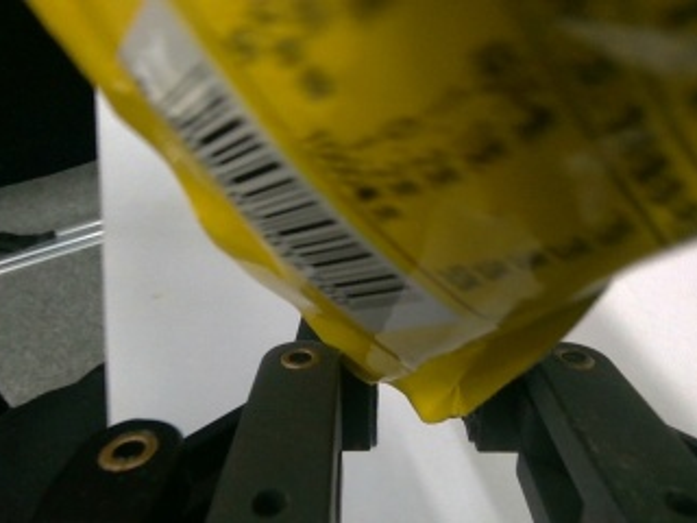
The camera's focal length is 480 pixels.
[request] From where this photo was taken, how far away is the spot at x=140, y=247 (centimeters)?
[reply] It's roughly 20.2 centimeters from the lens.
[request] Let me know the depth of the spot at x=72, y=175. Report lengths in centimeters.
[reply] Somewhere near 129.6 centimeters.
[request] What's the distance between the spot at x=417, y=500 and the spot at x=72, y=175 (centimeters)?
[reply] Around 142.1 centimeters, point to point.
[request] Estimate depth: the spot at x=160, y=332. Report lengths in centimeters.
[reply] About 17.4 centimeters from the camera.
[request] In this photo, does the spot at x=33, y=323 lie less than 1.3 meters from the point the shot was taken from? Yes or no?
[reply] yes
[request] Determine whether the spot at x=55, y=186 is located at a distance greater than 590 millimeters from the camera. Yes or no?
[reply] yes
